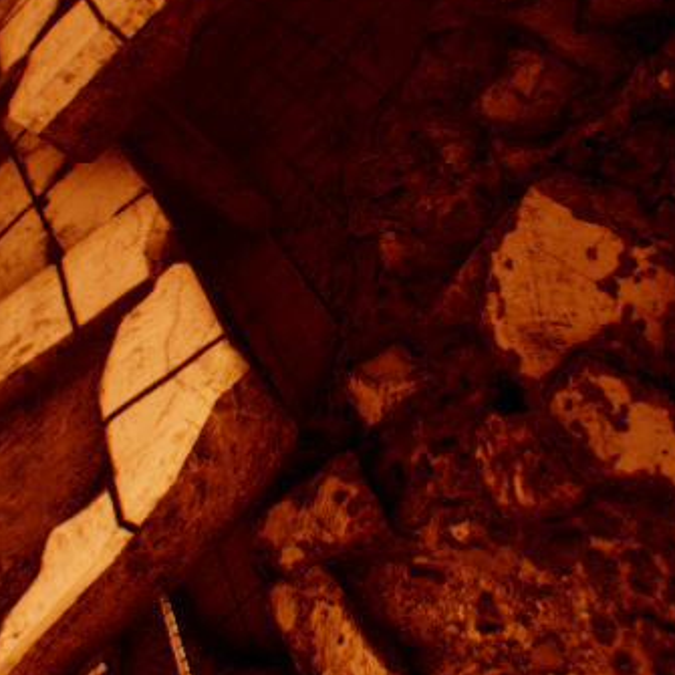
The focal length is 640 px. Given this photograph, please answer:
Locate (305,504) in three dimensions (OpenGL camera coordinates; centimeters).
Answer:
(-19, -94, -401)

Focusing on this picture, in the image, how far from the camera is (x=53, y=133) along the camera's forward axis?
2612mm

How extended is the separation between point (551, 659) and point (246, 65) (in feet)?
22.1

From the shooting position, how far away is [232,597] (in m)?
4.72

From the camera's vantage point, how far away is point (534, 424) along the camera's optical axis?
3.35 m

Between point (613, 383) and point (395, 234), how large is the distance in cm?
184

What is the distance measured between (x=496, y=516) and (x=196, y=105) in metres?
6.24

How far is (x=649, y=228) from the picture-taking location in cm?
308

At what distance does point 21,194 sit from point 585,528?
3405mm

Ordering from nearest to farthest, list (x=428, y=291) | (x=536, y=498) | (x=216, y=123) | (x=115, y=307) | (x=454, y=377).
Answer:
1. (x=115, y=307)
2. (x=536, y=498)
3. (x=454, y=377)
4. (x=428, y=291)
5. (x=216, y=123)

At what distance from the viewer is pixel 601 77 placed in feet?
13.0

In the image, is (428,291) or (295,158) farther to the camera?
(295,158)

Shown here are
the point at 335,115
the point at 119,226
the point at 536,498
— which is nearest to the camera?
the point at 119,226

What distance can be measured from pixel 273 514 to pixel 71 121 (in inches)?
99.7

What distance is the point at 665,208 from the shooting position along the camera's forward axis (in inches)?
119

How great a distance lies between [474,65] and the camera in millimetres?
4480

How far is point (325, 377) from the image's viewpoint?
16.4ft

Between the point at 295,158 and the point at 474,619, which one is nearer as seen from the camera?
the point at 474,619

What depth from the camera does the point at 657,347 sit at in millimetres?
3070

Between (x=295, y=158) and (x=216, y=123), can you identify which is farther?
(x=216, y=123)

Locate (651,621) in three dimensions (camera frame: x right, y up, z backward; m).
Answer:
(1.42, -1.24, -3.15)

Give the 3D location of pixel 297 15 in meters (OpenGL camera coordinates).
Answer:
(-0.50, 3.95, -7.35)

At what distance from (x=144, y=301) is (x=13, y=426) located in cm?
73
